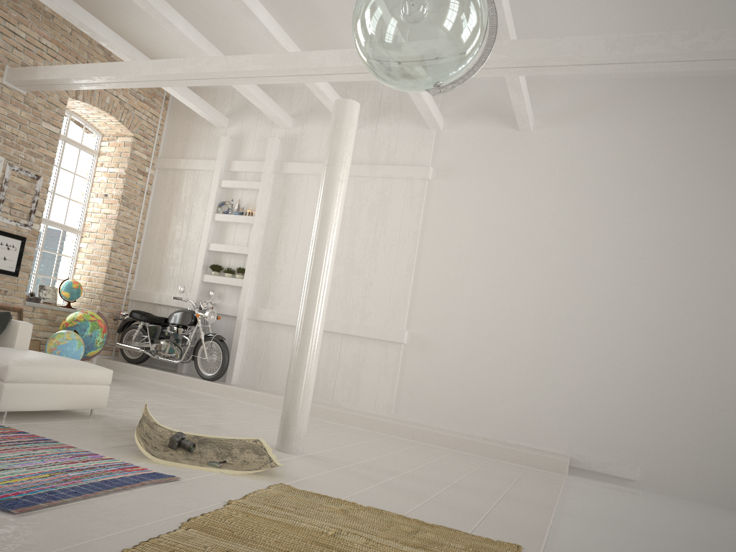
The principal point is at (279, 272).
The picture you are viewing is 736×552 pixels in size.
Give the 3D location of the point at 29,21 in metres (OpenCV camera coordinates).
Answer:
(-3.21, -3.21, 8.20)

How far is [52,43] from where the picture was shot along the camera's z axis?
337 inches

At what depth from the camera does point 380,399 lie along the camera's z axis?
8.46 metres

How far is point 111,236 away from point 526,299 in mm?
6137

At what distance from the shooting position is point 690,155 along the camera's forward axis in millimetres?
7399

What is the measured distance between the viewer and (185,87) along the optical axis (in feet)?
30.1

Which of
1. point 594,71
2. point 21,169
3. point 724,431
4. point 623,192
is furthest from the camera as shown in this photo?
point 21,169

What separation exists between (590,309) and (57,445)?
6.20 metres

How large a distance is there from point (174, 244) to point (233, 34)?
3.46 meters

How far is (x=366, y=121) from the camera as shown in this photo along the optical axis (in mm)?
9241

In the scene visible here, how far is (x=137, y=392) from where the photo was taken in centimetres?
783

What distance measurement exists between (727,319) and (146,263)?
7.94 meters

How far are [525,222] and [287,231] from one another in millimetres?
3302

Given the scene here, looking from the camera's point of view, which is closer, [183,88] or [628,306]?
[628,306]

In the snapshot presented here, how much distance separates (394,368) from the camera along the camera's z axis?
845cm

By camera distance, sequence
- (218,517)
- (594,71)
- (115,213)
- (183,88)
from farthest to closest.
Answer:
(115,213) → (183,88) → (594,71) → (218,517)

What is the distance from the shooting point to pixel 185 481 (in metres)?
3.78

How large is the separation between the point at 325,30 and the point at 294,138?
6.71 feet

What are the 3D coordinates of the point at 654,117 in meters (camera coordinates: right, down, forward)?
(4.46, -1.85, 7.63)

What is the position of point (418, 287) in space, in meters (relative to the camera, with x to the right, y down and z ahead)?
(1.85, 0.19, 8.52)

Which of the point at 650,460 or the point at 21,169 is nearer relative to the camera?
the point at 650,460

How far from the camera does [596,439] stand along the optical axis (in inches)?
288

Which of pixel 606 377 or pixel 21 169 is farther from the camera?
pixel 21 169
